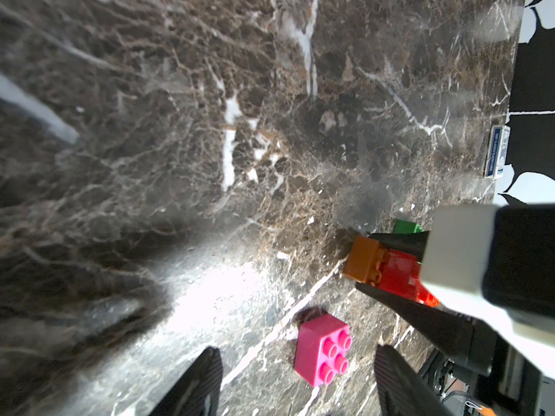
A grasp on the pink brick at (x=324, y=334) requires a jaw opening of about 3.4cm.
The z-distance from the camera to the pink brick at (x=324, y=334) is 16.1cm.
